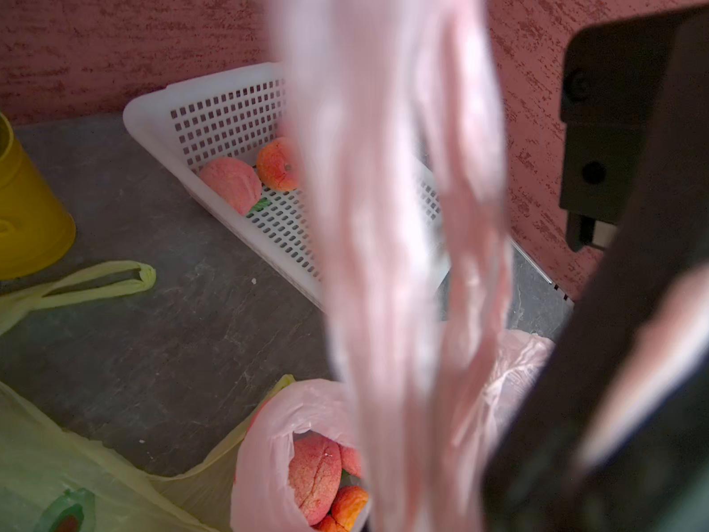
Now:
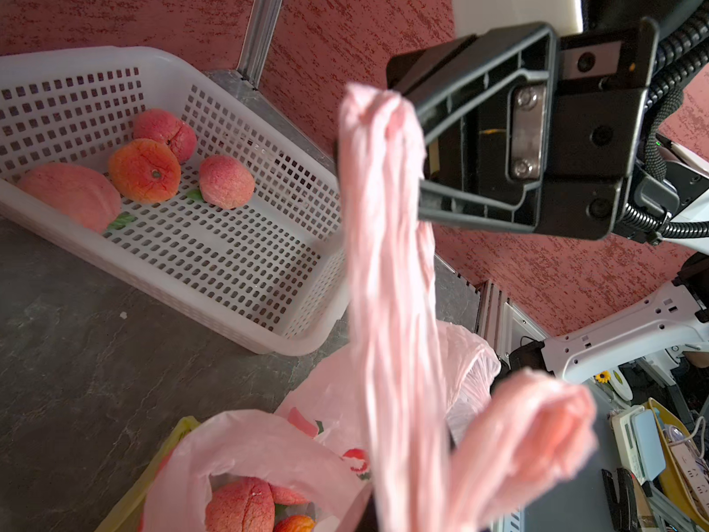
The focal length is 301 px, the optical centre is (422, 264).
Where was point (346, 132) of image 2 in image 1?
moved
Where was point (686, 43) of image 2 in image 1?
moved
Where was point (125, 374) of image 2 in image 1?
[249, 329]
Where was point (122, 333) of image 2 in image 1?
[251, 295]
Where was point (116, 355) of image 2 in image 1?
[245, 312]
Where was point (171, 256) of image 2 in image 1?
[292, 237]
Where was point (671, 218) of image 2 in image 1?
moved
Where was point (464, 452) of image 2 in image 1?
moved
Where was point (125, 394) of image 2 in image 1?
[248, 344]
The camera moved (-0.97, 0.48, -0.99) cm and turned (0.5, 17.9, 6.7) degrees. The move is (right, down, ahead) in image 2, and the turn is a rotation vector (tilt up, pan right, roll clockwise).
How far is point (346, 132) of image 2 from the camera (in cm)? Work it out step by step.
Match in image 1: it moved, so can't triangulate
Estimated depth ≈ 6.0 cm
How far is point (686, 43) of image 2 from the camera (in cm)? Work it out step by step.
Match in image 1: it moved, so can't triangulate
Estimated depth ≈ 13.7 cm
